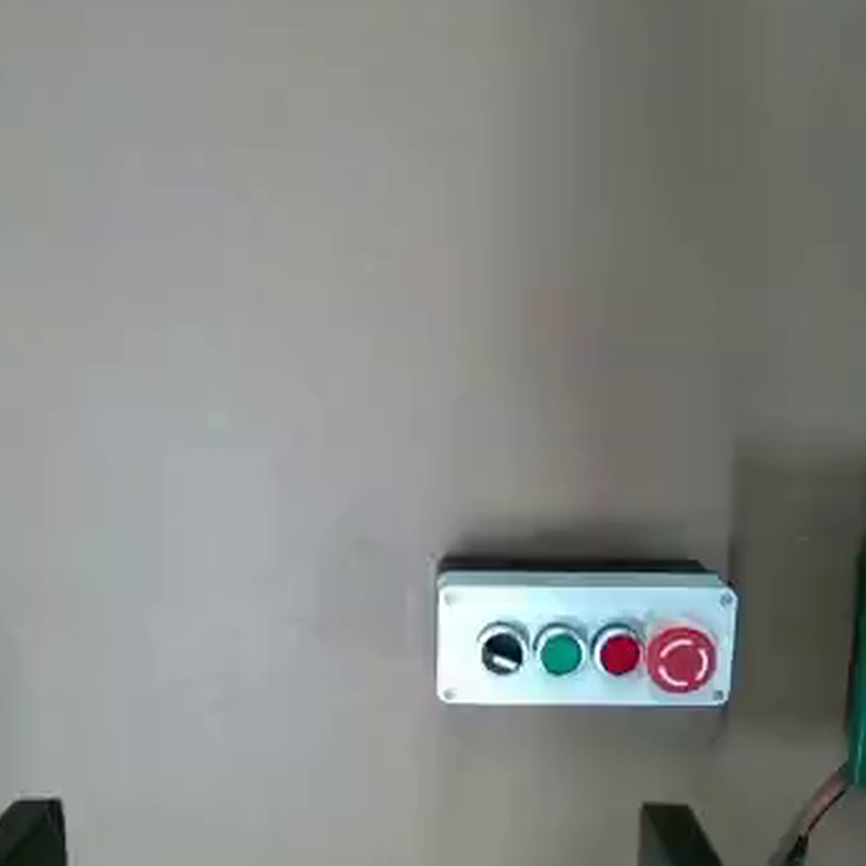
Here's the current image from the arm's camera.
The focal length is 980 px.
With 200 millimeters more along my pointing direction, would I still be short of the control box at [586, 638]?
yes

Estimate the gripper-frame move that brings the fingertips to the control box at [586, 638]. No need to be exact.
right by 10 centimeters, then down by 8 centimeters, then forward by 40 centimeters

